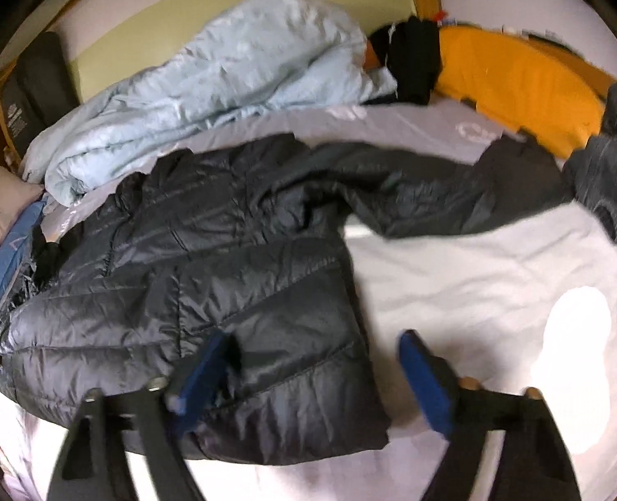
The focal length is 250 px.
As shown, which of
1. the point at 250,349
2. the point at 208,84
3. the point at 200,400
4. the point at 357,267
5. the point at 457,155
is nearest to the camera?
the point at 200,400

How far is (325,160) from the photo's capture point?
0.222m

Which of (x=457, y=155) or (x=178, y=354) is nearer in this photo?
(x=178, y=354)

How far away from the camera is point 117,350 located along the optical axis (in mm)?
156

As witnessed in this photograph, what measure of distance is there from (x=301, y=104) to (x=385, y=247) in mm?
465

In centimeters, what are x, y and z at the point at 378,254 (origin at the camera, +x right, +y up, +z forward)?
(5.6, -0.3, 19.9)

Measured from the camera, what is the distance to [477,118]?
40.5 centimetres

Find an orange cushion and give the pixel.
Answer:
(521, 81)

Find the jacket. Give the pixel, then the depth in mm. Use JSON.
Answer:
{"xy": [233, 274], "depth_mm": 180}

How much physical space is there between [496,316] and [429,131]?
13.44 inches

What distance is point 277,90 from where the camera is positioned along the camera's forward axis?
503 millimetres

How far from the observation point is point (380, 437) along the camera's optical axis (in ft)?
0.320

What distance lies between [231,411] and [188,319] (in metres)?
0.083

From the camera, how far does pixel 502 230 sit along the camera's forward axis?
18.5 cm

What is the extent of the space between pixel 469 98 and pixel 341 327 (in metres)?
0.649

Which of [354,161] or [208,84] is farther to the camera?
[208,84]

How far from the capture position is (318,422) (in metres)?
0.100

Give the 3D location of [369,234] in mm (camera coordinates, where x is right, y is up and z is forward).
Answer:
(53, 14, 215)

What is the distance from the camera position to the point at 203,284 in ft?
0.597
